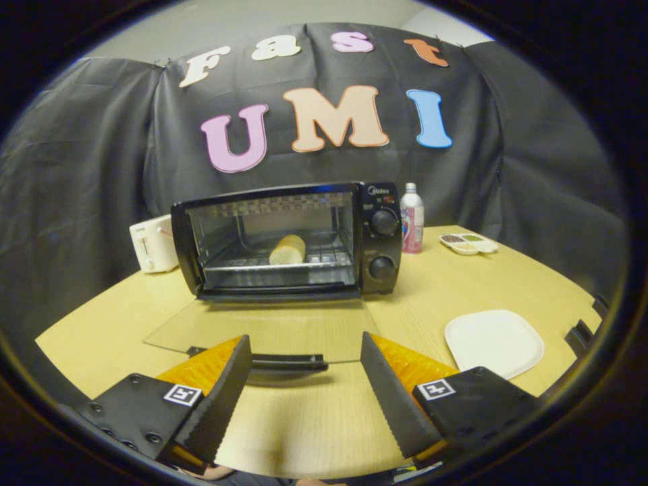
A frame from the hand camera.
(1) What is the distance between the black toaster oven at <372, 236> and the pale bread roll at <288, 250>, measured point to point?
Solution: Around 12.5 cm.
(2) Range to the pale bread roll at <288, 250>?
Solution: Around 32.5 cm.
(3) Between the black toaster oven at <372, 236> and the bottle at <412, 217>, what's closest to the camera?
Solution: The black toaster oven.
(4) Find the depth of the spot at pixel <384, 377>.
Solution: Around 9.0 cm.
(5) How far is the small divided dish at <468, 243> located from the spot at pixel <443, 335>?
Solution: Around 42.6 cm.
